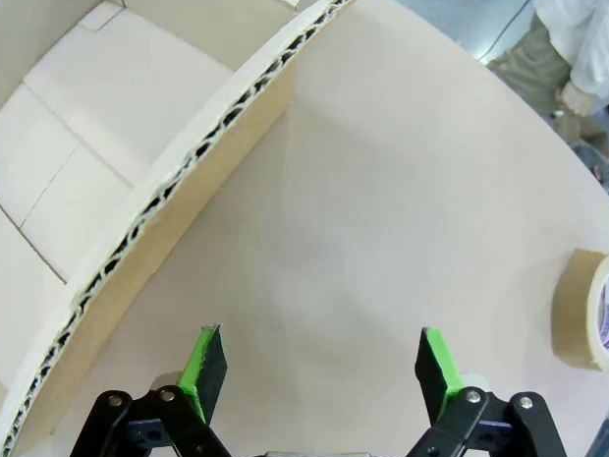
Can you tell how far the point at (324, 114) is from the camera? 11.0 inches.
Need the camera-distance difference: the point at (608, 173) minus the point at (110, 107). 22.6 inches.
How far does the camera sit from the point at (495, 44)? 57.0 inches.
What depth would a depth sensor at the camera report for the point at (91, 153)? 9.9 inches.
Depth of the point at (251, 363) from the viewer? 9.4 inches.
